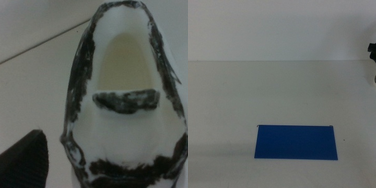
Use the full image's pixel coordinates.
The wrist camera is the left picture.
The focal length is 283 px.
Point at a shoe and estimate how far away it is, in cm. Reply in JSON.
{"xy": [127, 98], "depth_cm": 9.9}
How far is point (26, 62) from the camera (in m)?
0.19
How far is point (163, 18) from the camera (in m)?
0.20
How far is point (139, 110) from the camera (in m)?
0.10
